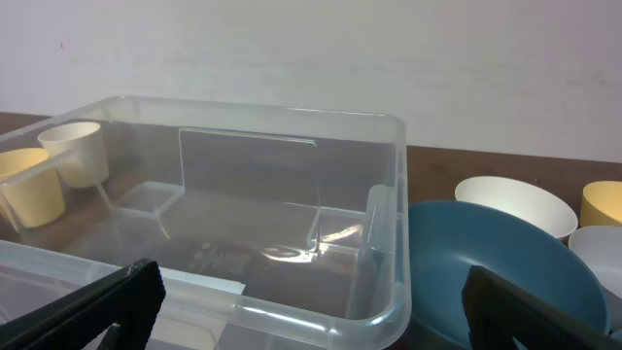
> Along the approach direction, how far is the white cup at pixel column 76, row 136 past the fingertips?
roughly 288 mm
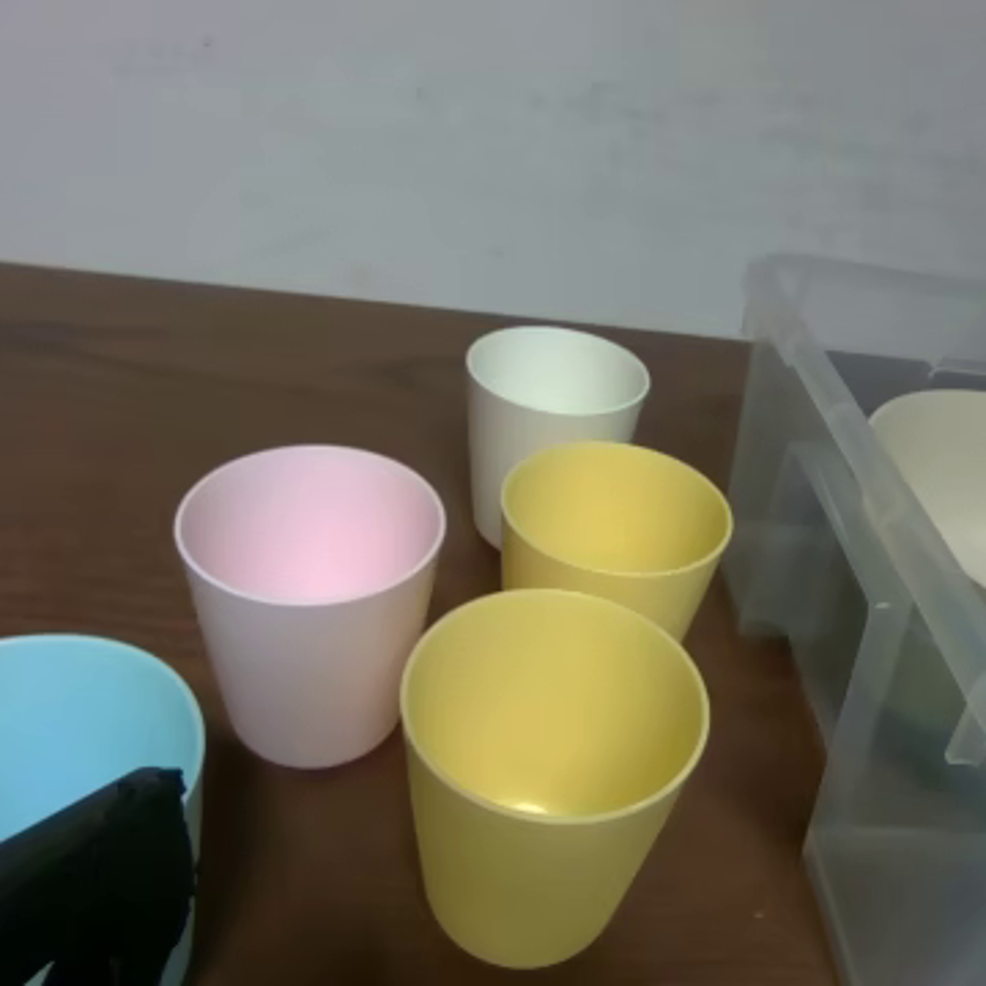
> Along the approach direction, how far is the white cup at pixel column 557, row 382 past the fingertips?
roughly 301 mm
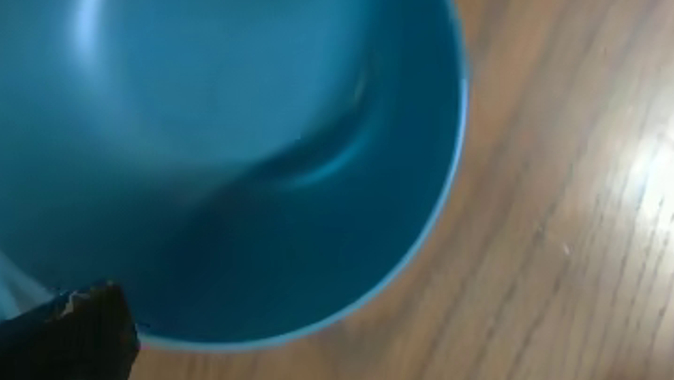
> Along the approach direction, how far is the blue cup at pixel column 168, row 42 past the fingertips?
roughly 150 mm
